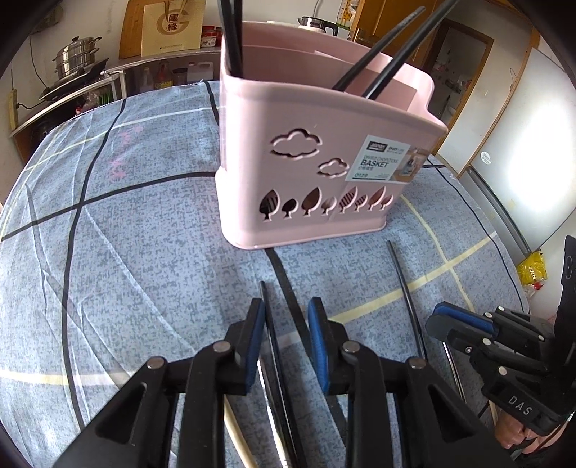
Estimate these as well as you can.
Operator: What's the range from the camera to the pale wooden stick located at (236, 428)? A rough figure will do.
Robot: 9 cm.
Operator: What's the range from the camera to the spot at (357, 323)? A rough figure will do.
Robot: 13 cm.
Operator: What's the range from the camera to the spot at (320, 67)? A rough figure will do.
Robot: 10 cm.
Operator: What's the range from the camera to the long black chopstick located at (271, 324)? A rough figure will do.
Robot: 12 cm.
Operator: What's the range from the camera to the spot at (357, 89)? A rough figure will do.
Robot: 11 cm.
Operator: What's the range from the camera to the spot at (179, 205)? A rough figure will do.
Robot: 16 cm.
